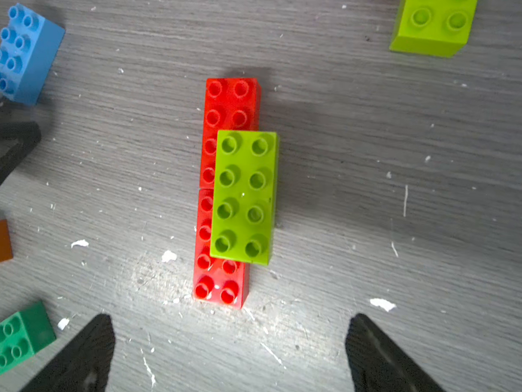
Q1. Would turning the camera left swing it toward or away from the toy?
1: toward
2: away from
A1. 1

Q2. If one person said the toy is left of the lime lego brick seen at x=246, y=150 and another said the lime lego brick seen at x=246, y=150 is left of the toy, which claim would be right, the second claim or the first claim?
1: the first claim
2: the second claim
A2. 1

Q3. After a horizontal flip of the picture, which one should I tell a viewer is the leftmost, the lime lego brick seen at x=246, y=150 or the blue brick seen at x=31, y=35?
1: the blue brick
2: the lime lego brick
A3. 2

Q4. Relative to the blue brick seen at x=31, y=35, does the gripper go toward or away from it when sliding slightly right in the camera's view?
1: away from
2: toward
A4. 1

